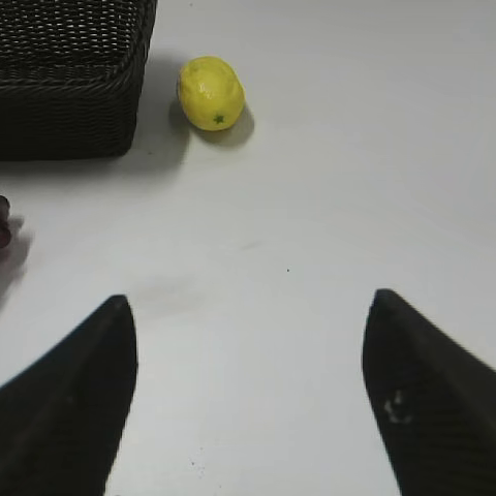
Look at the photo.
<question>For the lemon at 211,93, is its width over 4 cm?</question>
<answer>Yes.</answer>
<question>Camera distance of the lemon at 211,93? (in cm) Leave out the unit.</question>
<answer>47.3</answer>
